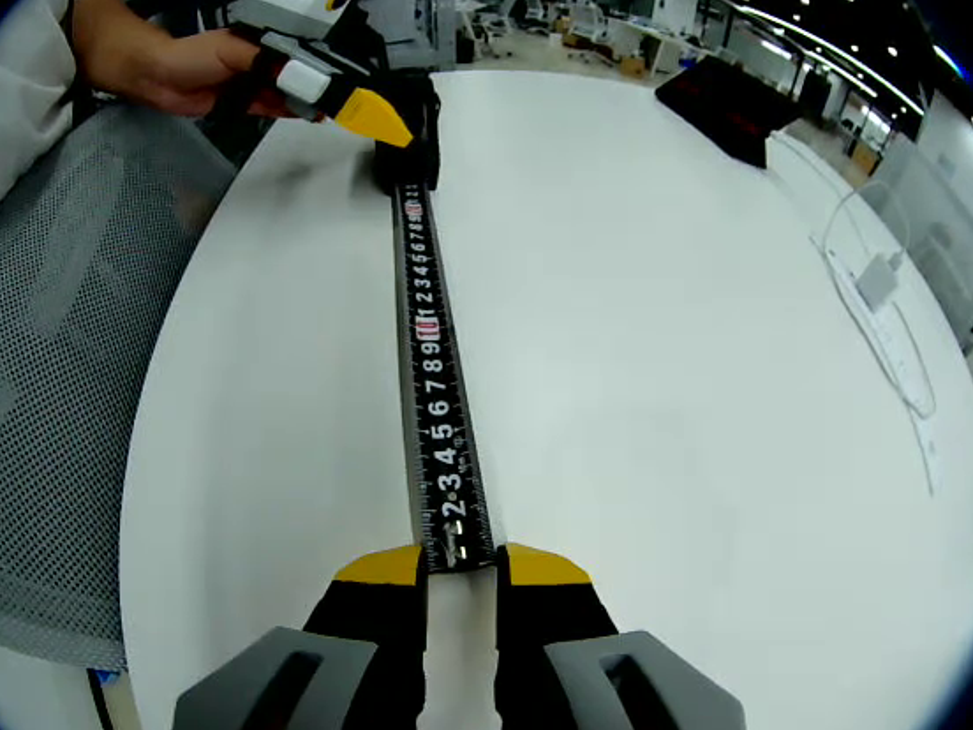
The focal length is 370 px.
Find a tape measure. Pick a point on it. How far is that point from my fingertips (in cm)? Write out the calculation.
Where the fingertips would meet: at (474, 531), depth ≈ 12.5 cm
Tape measure: at (455, 538), depth ≈ 11.4 cm
Ahead = object depth - fingertip depth = 11.4 - 12.5 = -1.1 cm
Right of the fingertips ≈ -0.7 cm
Down from the fingertips ≈ -0.3 cm
Total distance = √(ahead² + right² + down²) = √((-1.1)² + (-0.7)² + (-0.3)²) = 1.3 cm
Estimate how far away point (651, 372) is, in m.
0.169
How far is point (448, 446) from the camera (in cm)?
13.6
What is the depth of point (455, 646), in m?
0.107
